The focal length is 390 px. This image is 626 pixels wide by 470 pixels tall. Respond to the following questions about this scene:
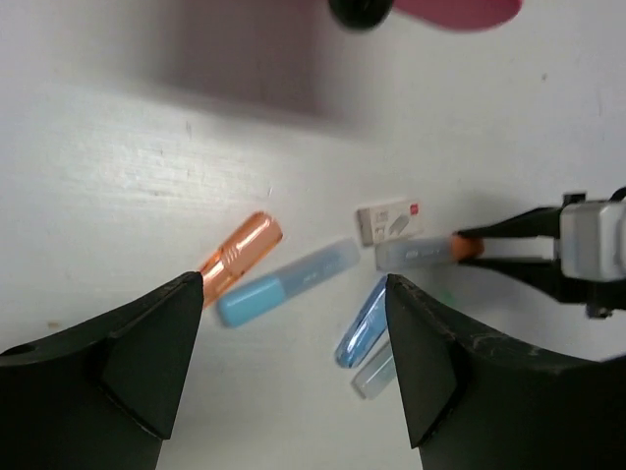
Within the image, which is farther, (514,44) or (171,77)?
(514,44)

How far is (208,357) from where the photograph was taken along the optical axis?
26.8 cm

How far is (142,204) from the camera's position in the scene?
25.3 cm

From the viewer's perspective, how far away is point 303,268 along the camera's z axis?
0.291 m

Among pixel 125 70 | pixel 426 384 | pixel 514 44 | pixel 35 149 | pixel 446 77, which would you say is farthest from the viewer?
pixel 514 44

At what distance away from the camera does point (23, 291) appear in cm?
22.2

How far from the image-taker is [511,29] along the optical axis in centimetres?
42.2

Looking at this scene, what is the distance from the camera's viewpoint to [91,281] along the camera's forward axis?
0.238 meters

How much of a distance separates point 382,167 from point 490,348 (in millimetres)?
277

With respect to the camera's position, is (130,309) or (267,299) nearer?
(130,309)

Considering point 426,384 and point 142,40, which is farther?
point 142,40

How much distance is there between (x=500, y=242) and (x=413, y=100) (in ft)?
0.566

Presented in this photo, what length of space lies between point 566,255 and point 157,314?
22.5 cm

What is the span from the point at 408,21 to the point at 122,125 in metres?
0.271

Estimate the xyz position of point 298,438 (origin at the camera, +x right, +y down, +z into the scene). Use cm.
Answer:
(-1.1, 15.7, 29.6)

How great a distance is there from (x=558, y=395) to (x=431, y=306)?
5.9 cm

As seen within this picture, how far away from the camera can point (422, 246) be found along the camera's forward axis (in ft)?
1.156

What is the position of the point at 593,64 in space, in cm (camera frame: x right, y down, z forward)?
(35.2, -21.4, 48.8)

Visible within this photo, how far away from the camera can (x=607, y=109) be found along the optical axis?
0.499 m

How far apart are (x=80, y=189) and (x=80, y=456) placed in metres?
0.205

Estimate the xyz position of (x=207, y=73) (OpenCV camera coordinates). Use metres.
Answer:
(-0.075, -0.116, 0.275)

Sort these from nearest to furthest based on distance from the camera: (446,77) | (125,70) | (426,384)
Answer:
(426,384)
(125,70)
(446,77)

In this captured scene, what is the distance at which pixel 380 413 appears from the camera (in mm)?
329
